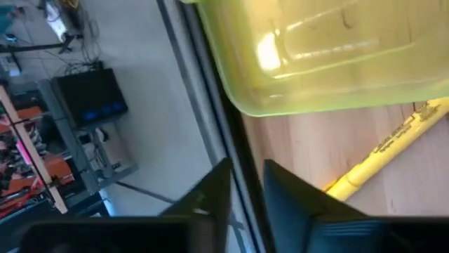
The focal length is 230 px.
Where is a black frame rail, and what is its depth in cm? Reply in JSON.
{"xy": [210, 120], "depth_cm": 20.1}
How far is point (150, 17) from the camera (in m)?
1.576
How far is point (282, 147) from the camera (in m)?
0.181
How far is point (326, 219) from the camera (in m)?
0.052
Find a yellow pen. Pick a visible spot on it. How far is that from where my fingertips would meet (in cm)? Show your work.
Where the fingertips would meet: at (247, 168), depth: about 11.0 cm
Yellow pen: at (393, 152), depth: about 12.6 cm
Ahead = object depth - fingertip depth = 12.6 - 11.0 = 1.6 cm
Right of the fingertips: about 8.3 cm
Down from the fingertips: about -0.6 cm
Total distance = sqrt(ahead^2 + right^2 + down^2) = sqrt(1.6^2 + 8.3^2 + (-0.6)^2) = 8.5 cm
